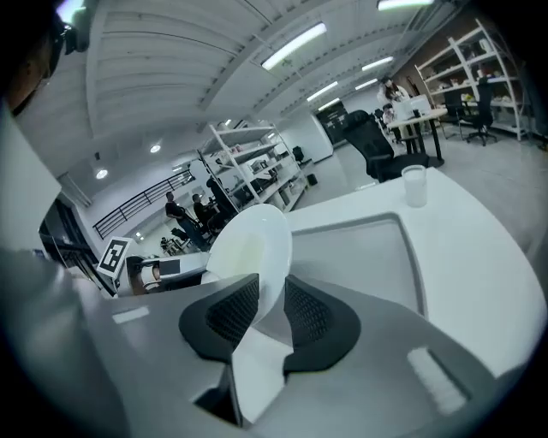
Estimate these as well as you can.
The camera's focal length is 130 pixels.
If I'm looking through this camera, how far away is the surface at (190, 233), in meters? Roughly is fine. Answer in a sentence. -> From where the picture was taken, the surface at (190, 233) is about 2.7 m away.
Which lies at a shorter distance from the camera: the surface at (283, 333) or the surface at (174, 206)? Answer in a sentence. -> The surface at (283, 333) and the surface at (174, 206) differ in depth, and the closer of them is the surface at (283, 333).
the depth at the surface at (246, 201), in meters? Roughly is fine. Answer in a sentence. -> Looking through the camera, the surface at (246, 201) is about 2.2 m away.
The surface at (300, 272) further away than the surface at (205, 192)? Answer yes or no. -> no
